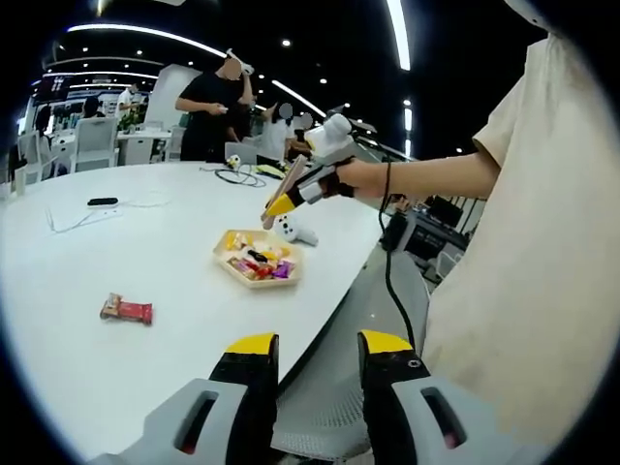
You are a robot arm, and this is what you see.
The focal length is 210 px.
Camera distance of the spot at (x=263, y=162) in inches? approx. 76.4 in
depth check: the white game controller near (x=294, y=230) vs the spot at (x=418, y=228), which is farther the spot at (x=418, y=228)
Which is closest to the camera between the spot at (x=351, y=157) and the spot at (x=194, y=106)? the spot at (x=351, y=157)
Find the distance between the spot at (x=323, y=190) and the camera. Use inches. approx. 12.7 in
